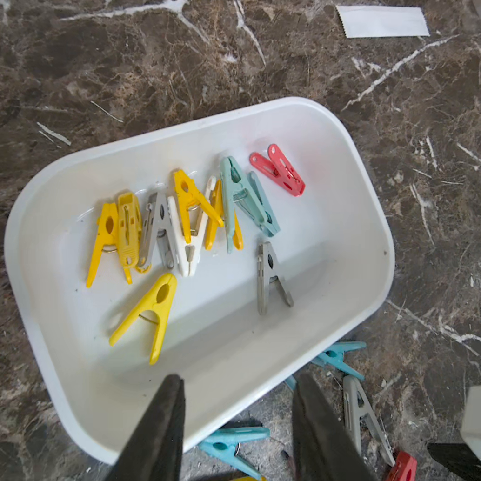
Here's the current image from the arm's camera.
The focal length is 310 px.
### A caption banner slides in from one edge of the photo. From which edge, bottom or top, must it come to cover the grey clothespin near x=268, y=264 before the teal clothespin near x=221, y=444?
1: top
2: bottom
1: top

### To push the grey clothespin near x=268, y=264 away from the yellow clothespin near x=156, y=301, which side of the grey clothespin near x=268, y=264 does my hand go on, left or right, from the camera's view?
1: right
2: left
2: left

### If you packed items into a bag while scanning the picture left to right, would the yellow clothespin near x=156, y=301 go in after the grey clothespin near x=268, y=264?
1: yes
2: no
2: no

